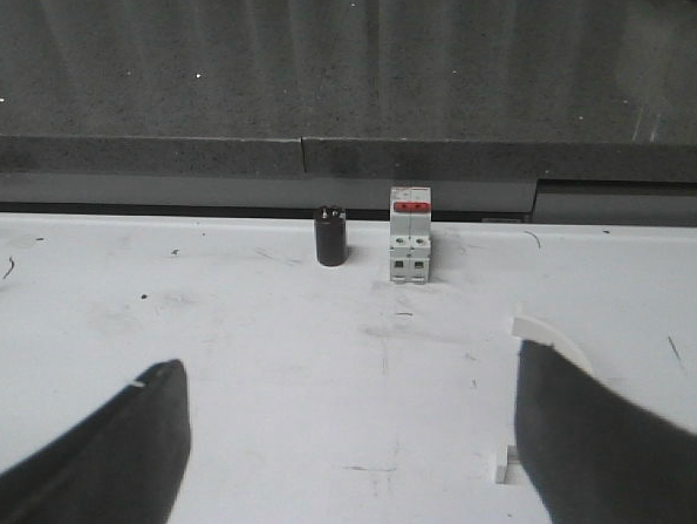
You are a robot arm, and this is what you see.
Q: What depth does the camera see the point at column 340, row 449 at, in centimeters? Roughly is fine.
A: 40 cm
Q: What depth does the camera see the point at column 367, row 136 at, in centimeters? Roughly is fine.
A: 53 cm
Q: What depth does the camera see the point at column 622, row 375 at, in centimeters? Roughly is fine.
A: 44 cm
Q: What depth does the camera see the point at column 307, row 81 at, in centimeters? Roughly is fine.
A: 64 cm
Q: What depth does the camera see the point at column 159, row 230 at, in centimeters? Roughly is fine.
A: 60 cm
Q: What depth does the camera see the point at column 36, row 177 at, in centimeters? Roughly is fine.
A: 60 cm
